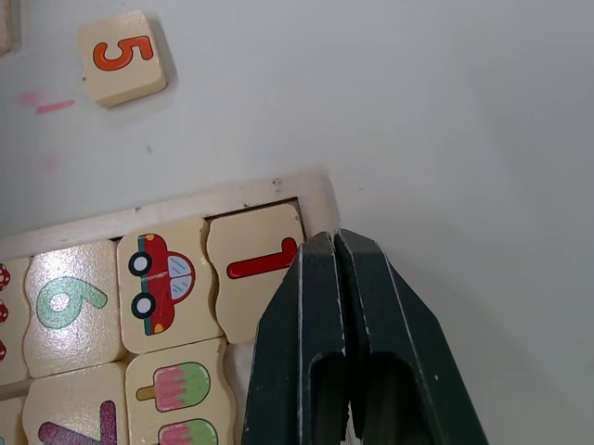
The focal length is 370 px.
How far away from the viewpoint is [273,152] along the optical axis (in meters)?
0.11

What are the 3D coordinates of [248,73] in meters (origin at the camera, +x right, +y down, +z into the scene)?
(-0.016, -0.050, 0.122)

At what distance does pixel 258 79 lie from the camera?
0.398ft

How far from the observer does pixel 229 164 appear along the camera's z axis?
0.372 ft

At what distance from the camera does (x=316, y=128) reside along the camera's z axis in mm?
114

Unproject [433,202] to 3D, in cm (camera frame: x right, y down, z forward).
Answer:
(4.0, -0.6, 10.4)

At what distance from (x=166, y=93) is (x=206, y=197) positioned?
43 mm

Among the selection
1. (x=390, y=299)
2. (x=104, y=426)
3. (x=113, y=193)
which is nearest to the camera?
(x=390, y=299)

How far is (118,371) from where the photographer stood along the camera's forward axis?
0.10 meters

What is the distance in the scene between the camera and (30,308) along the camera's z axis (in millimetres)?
105

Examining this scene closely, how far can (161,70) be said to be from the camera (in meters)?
0.12

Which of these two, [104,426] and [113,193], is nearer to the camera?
[104,426]

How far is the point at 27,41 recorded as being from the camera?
0.450 feet

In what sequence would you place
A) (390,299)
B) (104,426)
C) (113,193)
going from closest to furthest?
(390,299)
(104,426)
(113,193)

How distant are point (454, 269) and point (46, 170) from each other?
0.435ft

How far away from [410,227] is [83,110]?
11.7 cm

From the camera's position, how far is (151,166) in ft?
0.38

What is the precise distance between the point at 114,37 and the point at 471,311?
5.86 inches

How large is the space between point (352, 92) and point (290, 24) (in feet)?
0.12

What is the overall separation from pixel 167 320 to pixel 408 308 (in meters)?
0.07

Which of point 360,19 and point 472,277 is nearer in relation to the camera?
point 472,277

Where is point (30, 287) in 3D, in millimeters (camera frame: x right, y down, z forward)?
(-78, 19, 106)
